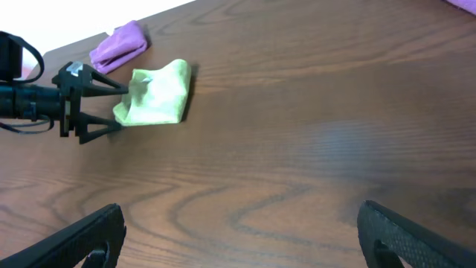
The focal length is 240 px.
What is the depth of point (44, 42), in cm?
90.9
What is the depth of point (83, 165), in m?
0.483
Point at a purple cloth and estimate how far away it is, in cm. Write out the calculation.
Location: (124, 45)
Opposite edges: (92, 63), (142, 33)
Size in pixels = √((142 − 92)² + (63 − 33)²) = 58 px
True size ≈ 14.8 cm
Depth = focal length × true size / size in pixels = 240 × 14.8 / 58 = 61.2 cm
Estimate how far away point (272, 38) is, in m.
0.460
